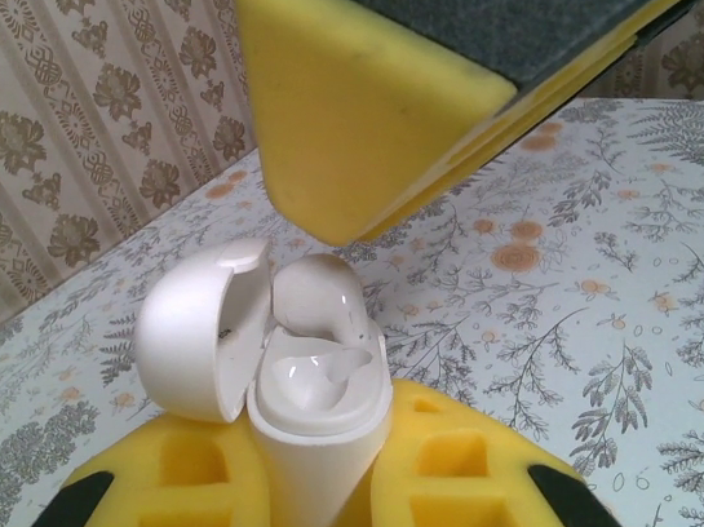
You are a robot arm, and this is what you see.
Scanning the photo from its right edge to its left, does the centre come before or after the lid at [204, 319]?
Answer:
before
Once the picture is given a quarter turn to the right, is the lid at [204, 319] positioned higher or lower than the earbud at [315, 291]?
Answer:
higher
